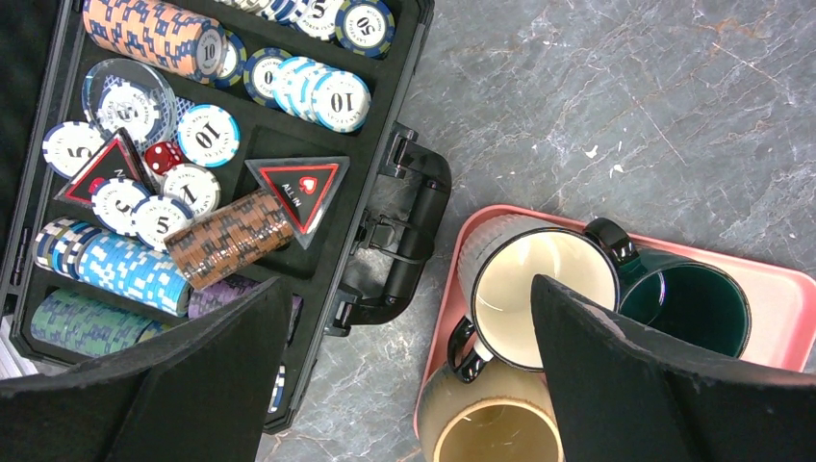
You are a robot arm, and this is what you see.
To bring the tool in line with the pink tray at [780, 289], nudge it right.
The lateral move that lines the hand up with the tan cup at [505, 427] is 0.074m to the right.
The scene depth at the pink tray is 0.343m.
To line up with the teal cup at [684, 297], the gripper must shift right.
The forward distance from the fingertips along the gripper's axis to the teal cup at [684, 297] is 0.078m.
